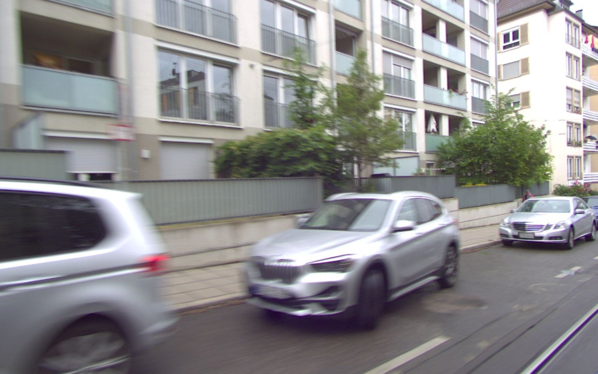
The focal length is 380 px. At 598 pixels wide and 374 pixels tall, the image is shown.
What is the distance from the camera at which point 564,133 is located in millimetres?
31699

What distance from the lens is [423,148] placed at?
21759 millimetres

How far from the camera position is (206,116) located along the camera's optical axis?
42.7ft

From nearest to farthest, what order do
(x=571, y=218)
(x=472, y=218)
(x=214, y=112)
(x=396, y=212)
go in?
(x=396, y=212), (x=571, y=218), (x=214, y=112), (x=472, y=218)

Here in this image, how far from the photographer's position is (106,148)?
35.9 feet

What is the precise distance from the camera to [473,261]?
903cm

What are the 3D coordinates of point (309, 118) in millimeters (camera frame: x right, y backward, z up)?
(360, -13325, 2293)

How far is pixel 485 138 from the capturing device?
20.3m

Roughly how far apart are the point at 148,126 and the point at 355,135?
621 centimetres

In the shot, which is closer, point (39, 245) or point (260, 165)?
point (39, 245)

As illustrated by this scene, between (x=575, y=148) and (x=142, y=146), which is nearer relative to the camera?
(x=142, y=146)

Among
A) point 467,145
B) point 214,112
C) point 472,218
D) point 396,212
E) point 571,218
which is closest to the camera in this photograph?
point 396,212

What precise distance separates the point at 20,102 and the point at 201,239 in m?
6.14

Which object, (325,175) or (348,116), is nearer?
(348,116)

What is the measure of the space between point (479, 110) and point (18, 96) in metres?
25.8

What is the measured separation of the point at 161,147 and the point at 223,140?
83.1 inches

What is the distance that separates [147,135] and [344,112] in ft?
20.3

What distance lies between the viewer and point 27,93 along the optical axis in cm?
952

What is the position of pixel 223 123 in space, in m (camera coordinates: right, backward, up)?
(-2.60, -13.04, 2.09)

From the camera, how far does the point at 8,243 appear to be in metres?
2.41

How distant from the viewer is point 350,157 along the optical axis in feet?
41.2

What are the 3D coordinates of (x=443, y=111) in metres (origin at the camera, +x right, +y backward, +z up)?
(8.82, -23.60, 4.42)

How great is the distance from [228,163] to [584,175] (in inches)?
1352
